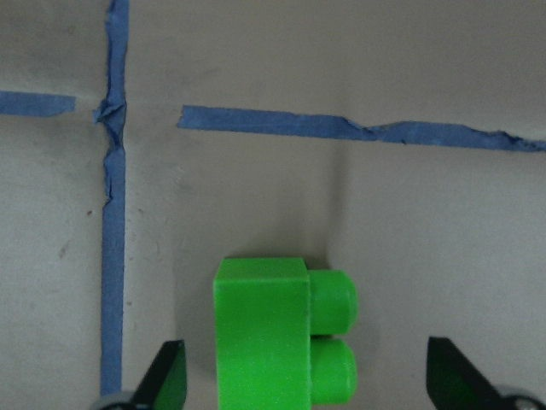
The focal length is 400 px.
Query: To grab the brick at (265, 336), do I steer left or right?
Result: left
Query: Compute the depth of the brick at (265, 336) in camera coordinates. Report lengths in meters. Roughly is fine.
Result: 0.16
